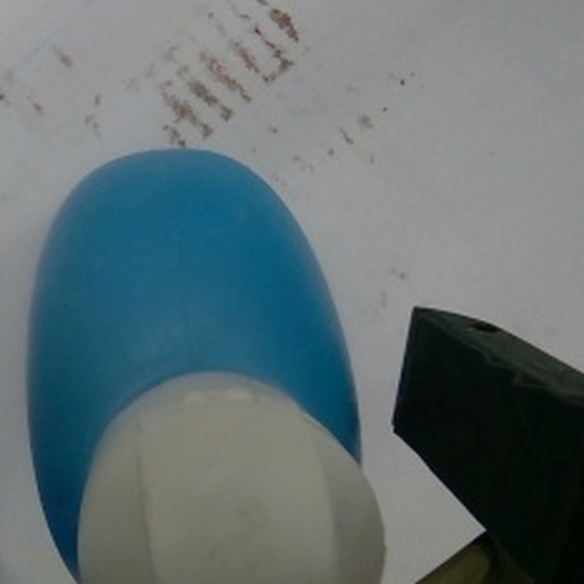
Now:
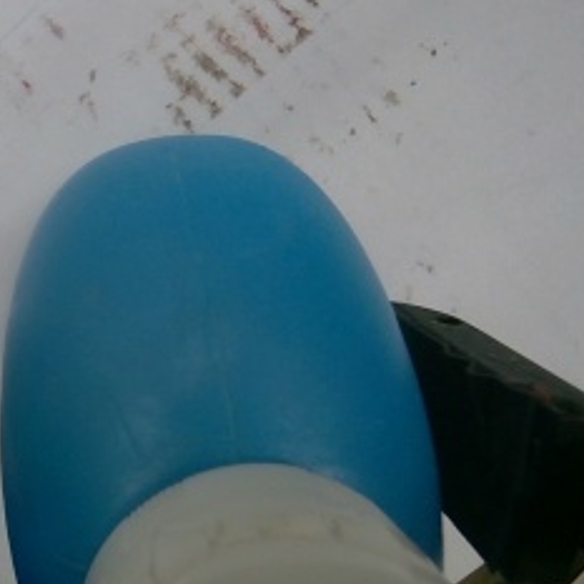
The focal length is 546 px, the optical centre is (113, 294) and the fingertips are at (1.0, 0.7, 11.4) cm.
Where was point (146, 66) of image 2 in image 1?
[145, 92]
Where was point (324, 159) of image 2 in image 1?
[306, 176]
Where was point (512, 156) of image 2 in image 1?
[475, 174]
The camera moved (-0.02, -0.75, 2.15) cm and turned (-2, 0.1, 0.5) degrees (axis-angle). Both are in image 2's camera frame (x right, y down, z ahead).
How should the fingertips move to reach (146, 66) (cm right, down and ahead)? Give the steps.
Match in image 1: (145, 92)
Lens distortion: small
Without the rotation = (145, 92) rotated by (2, -0.1, -0.5) degrees = (143, 70)
Parallax in y = 70 − 66 = 4 px, too small to triangulate
Depth ≈ 21.0 cm
Right of the camera = (x − centre x) × depth ÷ focal length = (146 − 113) × 21.0 ÷ 546 = 1.3 cm
Down from the camera = (y − centre y) × depth ÷ focal length = (66 − 294) × 21.0 ÷ 546 = -8.8 cm
Offset = (right, down, depth) − fingertips = (1.3, -8.8, 21.0) − (1.0, 0.7, 11.4) = (0.3, -9.5, 9.6) cm
If I closed now, would that point be between the fingertips? no
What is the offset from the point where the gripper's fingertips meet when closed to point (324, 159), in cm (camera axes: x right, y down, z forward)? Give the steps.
Match in image 1: (306, 176)
Lens distortion: small
Without the rotation = (306, 176) rotated by (2, -0.1, -0.5) degrees = (305, 154)
Parallax in x = 305 − 324 = -19 px
Pixels from centre = 305 − 113 = 192 px
Depth = (focal length × move right − pixels from centre × move ahead) ÷ parallax = (546 × (-0.02) − 192 × 2.15) ÷ (-19) = (-10.92 − 412.8) ÷ (-19) = -423.72 ÷ (-19) = 22.3 cm
Right of the camera = (x − centre x) × depth ÷ focal length = (324 − 113) × 22.3 ÷ 546 = 8.6 cm
Down from the camera = (y − centre y) × depth ÷ focal length = (159 − 294) × 22.3 ÷ 546 = -5.5 cm
Offset = (right, down, depth) − fingertips = (8.6, -5.5, 22.3) − (1.0, 0.7, 11.4) = (7.6, -6.2, 10.9) cm
If I closed now, would that point be between the fingertips? no
